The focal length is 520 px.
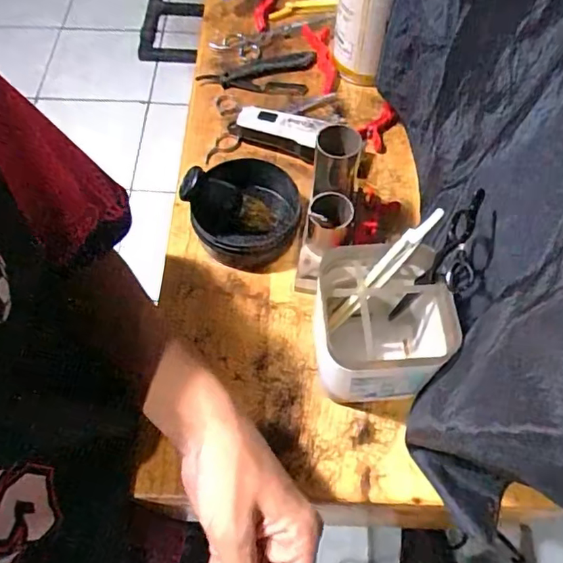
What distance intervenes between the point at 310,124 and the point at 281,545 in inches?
14.96

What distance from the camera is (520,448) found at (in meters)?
0.32

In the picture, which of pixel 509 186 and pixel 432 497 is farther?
pixel 432 497

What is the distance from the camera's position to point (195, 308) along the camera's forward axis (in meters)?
0.46

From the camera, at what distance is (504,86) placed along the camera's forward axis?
0.35 meters

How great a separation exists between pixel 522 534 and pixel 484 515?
14.3 cm

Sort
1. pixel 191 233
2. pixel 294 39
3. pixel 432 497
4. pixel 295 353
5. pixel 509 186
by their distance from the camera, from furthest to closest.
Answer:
pixel 294 39 → pixel 191 233 → pixel 295 353 → pixel 432 497 → pixel 509 186

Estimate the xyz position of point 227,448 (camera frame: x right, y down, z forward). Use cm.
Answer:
(-3.1, 9.6, 30.2)

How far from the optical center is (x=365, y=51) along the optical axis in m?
0.57

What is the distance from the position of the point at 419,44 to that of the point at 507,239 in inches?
10.33

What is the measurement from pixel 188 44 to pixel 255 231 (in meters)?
1.79

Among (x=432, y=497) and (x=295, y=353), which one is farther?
(x=295, y=353)

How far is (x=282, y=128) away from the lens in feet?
1.73

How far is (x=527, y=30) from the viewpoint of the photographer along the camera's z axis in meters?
0.33

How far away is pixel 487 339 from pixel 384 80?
0.32 meters

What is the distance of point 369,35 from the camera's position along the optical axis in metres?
0.55

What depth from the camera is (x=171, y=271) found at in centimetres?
48.1

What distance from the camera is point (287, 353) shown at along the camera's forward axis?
1.461 feet

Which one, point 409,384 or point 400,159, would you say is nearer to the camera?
point 409,384

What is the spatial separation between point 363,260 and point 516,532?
319 mm

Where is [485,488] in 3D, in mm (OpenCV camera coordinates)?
(153, 156, 395)

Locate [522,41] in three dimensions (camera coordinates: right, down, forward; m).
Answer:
(0.152, -0.152, 0.332)

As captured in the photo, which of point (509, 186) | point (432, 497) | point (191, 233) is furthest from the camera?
point (191, 233)
